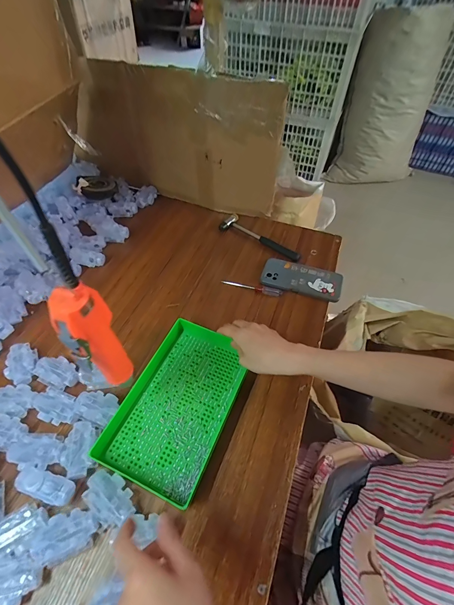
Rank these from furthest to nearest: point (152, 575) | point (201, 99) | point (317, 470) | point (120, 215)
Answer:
point (120, 215) → point (201, 99) → point (317, 470) → point (152, 575)

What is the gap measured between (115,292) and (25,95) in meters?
0.361

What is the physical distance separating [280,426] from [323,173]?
1.923m

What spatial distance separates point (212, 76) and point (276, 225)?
0.332 m

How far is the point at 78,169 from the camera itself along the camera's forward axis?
79.2 cm

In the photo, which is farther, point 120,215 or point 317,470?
point 120,215

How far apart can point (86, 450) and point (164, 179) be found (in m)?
0.631

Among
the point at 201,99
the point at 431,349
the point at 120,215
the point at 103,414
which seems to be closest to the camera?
the point at 103,414

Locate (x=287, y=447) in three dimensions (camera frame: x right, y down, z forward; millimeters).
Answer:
(88, 211, 434)

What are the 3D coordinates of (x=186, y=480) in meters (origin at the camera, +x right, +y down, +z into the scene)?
(-0.054, 0.235, 0.394)

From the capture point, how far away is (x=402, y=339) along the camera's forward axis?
68.6 cm

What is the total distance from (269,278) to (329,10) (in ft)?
4.703

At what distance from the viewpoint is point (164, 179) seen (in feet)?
2.513

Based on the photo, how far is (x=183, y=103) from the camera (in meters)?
0.598

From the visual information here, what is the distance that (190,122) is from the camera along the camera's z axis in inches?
24.61

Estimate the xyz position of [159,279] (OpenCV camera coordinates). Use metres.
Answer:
(-0.145, -0.050, 0.641)

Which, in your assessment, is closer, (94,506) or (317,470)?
(94,506)

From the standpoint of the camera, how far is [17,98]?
19.35 inches

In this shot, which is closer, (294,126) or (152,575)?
(152,575)

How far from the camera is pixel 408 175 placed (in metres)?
1.954

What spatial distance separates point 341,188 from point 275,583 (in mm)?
2068

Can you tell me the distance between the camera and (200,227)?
0.756m

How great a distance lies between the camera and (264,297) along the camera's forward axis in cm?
60.0
